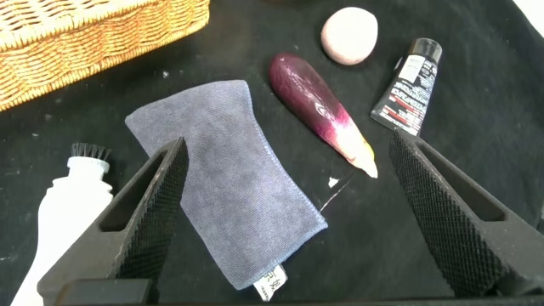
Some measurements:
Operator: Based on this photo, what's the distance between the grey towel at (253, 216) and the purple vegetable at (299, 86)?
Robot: Around 13.8 centimetres.
